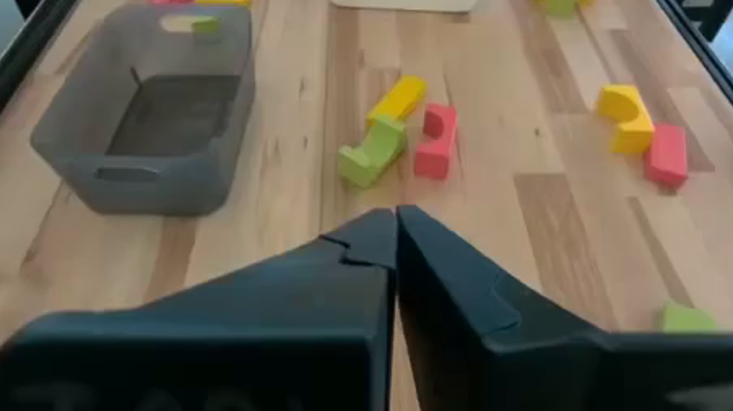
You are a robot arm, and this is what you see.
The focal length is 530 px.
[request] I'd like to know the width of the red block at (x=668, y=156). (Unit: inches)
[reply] Just about 1.3 in.
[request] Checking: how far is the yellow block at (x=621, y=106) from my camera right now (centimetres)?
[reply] About 48.1 cm.
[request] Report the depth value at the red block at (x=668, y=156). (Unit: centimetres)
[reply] It's about 44.0 cm away.
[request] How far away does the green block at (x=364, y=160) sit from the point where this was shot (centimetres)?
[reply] About 43.5 cm.
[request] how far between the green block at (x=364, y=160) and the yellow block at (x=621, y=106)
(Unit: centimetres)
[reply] About 24.7 cm.
